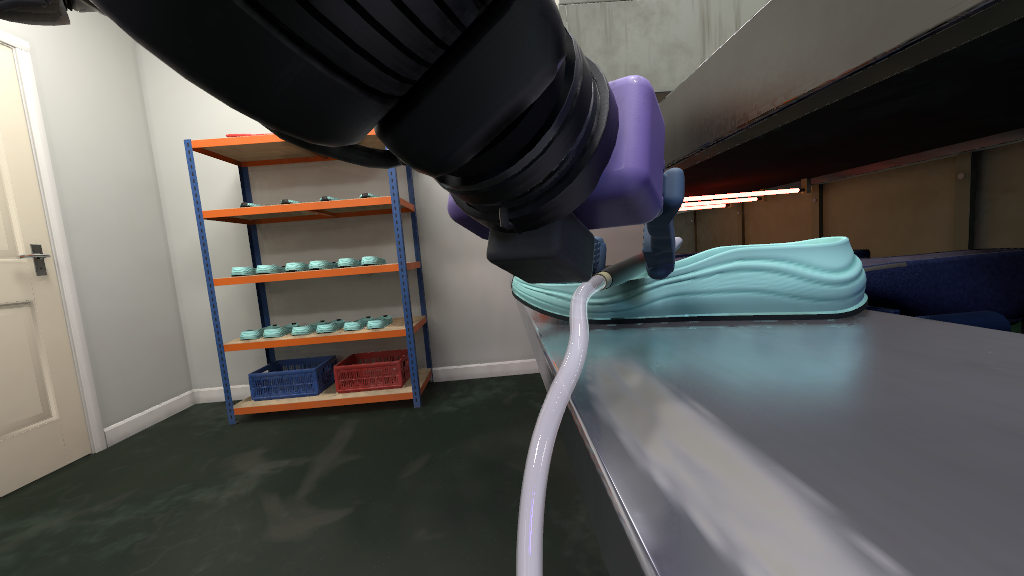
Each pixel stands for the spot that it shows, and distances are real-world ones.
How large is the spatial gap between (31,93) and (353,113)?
298.4cm

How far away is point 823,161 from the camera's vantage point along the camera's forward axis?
0.93 metres

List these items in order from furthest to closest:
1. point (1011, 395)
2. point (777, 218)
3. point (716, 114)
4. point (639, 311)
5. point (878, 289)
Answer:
point (777, 218) > point (716, 114) > point (878, 289) > point (639, 311) > point (1011, 395)

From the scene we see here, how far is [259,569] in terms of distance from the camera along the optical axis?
110.1cm

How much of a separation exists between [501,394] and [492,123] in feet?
7.57

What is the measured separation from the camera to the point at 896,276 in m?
0.39

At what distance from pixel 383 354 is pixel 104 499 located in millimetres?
1340

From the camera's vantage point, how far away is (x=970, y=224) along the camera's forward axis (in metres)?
0.85

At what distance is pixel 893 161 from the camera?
0.98m

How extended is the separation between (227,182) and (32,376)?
1369mm

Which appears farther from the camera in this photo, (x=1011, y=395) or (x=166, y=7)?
(x=1011, y=395)

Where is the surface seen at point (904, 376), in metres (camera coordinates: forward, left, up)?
(0.152, -0.158, -0.036)

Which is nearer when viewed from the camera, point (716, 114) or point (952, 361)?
point (952, 361)

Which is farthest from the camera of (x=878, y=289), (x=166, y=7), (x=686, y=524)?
(x=878, y=289)

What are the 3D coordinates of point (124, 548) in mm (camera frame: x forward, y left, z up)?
(1234, 1271, -854)

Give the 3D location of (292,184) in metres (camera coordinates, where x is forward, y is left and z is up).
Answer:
(2.489, 1.452, 0.684)

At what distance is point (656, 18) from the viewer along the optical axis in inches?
40.90

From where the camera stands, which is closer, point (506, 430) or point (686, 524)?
point (686, 524)

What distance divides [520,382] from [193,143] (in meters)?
2.30

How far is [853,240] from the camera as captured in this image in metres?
1.15

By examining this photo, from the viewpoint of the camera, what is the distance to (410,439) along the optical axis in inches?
71.73

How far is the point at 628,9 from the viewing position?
3.393 ft

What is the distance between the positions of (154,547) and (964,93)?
7.230 ft
